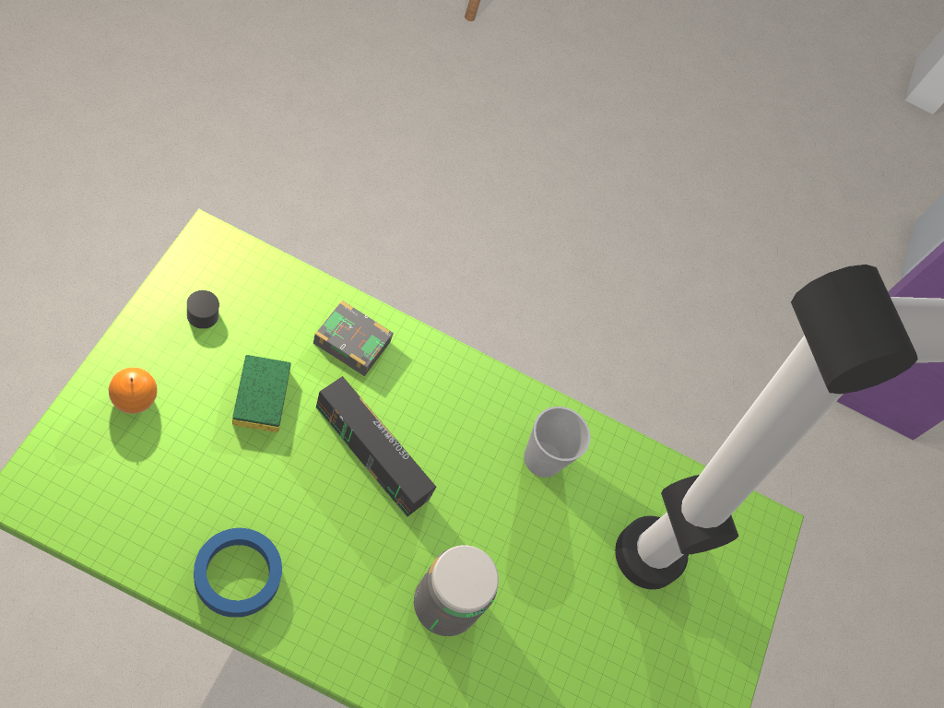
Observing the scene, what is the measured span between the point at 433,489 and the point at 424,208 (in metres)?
1.290

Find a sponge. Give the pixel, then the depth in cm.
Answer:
[261,394], 139.8 cm

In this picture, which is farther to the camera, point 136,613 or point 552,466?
point 136,613

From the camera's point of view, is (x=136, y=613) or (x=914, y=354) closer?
(x=914, y=354)

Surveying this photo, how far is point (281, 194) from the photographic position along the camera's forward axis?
247.2cm

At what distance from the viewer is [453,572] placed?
1243mm

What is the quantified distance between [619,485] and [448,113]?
1477 mm

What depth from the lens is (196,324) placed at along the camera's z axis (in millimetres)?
1443

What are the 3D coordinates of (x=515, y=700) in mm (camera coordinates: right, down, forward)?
(54, 430, 1314)

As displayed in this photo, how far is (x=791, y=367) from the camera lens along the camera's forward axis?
2.950 ft

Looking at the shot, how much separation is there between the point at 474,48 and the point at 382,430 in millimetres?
1710

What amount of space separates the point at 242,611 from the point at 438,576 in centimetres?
24.1

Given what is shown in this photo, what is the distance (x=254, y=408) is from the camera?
138.7 cm

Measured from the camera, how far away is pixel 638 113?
284.6cm

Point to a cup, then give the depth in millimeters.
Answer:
(556, 440), 1472 millimeters

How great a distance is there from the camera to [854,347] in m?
0.800

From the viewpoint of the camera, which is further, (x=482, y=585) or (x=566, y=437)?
(x=566, y=437)

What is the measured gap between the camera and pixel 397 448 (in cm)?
137.7

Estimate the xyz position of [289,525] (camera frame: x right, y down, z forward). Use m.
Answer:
(-0.234, 0.218, 1.352)
